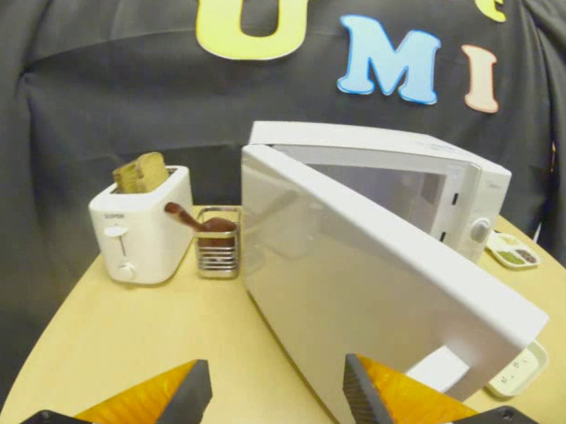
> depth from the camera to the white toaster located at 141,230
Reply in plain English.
Depth: 0.428 metres.
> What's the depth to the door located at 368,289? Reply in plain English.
About 0.183 metres.
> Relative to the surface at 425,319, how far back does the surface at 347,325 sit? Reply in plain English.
Around 0.069 metres deeper.
